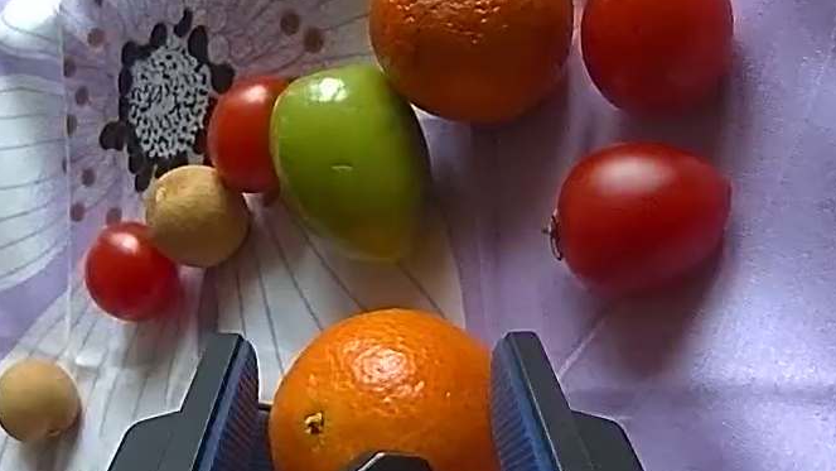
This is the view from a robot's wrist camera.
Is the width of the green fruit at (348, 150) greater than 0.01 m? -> Yes
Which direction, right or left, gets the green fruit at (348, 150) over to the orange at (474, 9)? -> Right
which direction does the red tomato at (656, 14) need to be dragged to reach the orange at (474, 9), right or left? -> Left
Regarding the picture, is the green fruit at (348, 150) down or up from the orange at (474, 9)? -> Down
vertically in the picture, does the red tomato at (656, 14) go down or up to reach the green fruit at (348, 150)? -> Down
